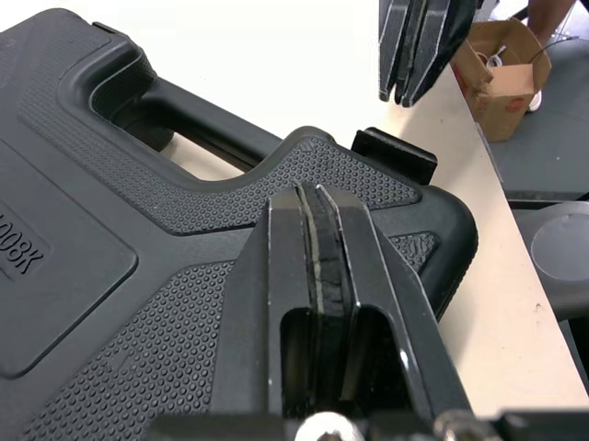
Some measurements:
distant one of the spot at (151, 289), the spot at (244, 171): the spot at (244, 171)
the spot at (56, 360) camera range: 98 mm
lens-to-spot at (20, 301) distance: 108 mm
